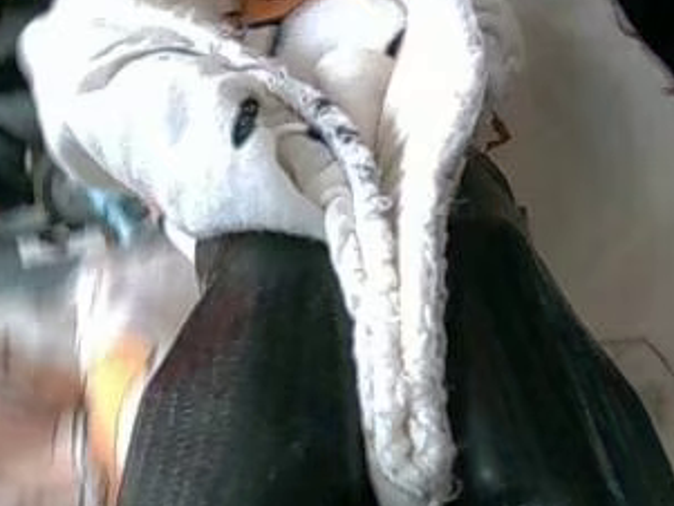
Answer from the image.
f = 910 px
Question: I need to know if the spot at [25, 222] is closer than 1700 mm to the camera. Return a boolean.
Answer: True

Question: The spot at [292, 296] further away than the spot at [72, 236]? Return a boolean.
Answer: False

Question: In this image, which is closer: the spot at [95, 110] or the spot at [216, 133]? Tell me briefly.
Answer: It looks like the spot at [216, 133] is nearer.

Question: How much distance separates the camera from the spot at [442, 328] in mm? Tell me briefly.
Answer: 63 mm, roughly.

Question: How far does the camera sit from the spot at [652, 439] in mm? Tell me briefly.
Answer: Close to 62 mm.

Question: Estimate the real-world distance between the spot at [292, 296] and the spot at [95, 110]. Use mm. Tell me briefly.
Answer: Best guess: 45 mm.

